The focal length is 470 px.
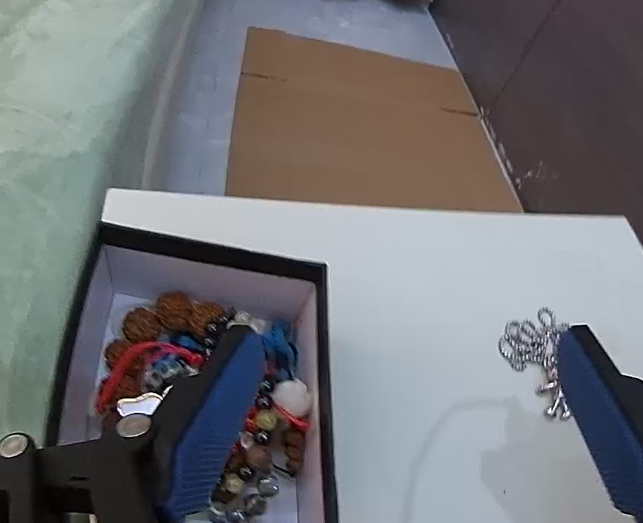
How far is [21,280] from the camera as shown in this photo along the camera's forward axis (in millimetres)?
217

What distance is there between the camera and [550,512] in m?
0.212

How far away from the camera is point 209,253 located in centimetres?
19.6

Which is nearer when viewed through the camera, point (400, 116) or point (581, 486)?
point (581, 486)

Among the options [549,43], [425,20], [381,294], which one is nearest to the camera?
[381,294]

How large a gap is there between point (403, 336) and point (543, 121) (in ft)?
3.021

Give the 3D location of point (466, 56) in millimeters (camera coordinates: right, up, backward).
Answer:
(441, 638, -1294)

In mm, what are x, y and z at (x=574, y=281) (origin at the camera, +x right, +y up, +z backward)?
(190, -19, -315)

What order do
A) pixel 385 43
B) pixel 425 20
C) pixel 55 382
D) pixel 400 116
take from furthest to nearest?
1. pixel 425 20
2. pixel 385 43
3. pixel 400 116
4. pixel 55 382

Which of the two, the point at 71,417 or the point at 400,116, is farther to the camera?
the point at 400,116

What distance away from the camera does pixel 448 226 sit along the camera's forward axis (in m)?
0.318

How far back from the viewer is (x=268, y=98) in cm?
103.2

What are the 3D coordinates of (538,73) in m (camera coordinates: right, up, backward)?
(0.519, 0.454, -0.971)

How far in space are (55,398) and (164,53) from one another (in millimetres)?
430

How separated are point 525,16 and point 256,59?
72.1cm

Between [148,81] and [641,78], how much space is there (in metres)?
0.834

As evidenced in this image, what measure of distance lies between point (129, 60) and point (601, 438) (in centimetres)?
40.4

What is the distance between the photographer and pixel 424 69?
4.215ft

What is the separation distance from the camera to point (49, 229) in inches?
9.43

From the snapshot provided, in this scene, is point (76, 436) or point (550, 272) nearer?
point (76, 436)

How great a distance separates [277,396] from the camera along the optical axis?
0.183 metres

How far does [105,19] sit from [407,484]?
438mm

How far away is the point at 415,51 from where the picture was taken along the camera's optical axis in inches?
52.87
